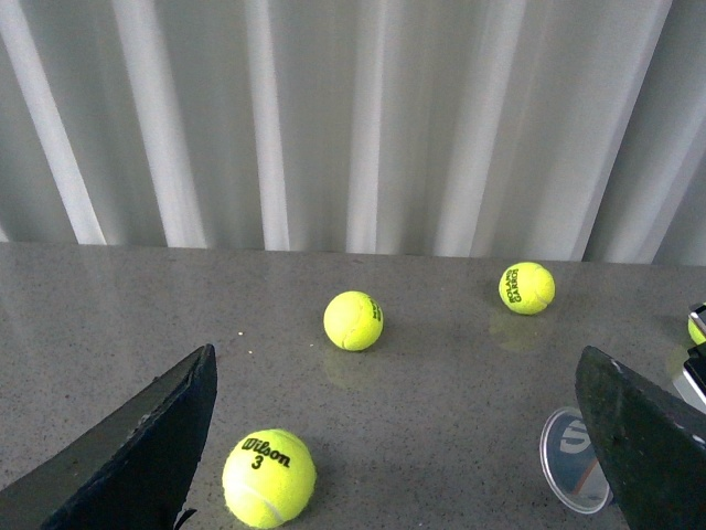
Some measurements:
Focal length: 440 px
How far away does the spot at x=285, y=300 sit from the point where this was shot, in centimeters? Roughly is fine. Looks like 59 centimeters.
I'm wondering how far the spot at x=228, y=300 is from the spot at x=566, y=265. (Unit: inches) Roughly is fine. Close to 21 inches.
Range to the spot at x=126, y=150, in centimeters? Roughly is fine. I'd estimate 66 centimeters.
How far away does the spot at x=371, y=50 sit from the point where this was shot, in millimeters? It's 550 millimeters away.
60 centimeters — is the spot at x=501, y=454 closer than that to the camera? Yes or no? Yes
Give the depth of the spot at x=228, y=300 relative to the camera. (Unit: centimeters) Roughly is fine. Roughly 58 centimeters from the viewpoint.
